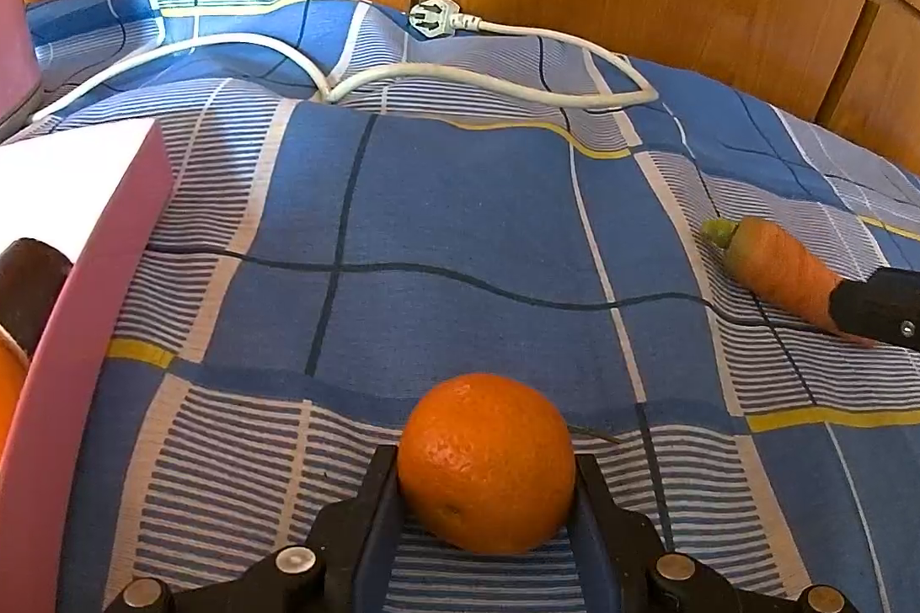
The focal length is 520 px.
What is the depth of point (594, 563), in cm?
8.3
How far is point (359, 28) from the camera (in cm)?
28.6
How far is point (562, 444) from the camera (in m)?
0.10
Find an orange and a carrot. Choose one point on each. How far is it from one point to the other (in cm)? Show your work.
Orange: pixel (484, 450), depth ≈ 9.4 cm
Carrot: pixel (764, 257), depth ≈ 18.0 cm
Offset across the image ≈ 12.2 cm
Depth offset = 18.0 − 9.4 = 8.6 cm
Straight-line distance = √(offset across the image² + depth offset²) = √(12.2² + 8.6²) = 14.9 cm
